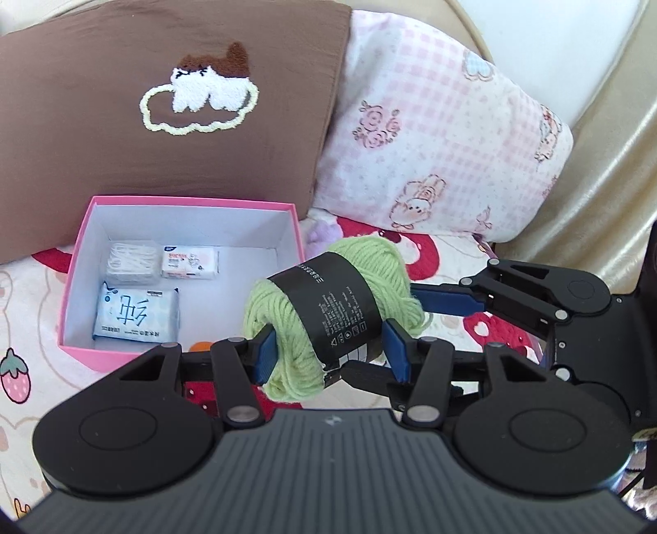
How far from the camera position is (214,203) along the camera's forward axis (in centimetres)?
37.6

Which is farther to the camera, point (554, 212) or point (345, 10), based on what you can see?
point (554, 212)

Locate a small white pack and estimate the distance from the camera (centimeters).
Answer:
[188,263], 40.2 centimeters

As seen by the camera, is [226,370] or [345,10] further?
[345,10]

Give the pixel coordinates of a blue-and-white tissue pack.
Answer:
(137, 318)

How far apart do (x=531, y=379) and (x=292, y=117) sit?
1.297 ft

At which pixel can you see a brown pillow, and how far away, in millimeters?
(163,82), 293 millimeters

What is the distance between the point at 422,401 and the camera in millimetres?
64

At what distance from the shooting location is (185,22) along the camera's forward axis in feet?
0.894

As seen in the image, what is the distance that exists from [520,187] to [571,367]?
64.0 centimetres

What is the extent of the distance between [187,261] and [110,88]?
0.267 meters

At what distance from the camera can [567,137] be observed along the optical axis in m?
0.542

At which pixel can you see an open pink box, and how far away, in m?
[77,263], 0.268 m

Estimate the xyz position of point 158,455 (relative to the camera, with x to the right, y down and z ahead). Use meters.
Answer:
(-0.034, 0.039, 0.043)

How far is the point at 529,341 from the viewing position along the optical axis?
0.558 metres

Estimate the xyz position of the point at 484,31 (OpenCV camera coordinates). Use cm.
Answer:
(32.4, -47.1, 46.0)

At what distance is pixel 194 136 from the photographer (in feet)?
1.127

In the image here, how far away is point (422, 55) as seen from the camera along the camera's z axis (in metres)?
0.364

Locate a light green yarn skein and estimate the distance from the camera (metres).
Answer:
[288,324], 0.138 metres

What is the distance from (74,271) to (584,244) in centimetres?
115.7

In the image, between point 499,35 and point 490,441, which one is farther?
point 499,35

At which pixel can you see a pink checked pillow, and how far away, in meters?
(444, 134), 0.476 meters

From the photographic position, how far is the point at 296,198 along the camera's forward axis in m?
0.486
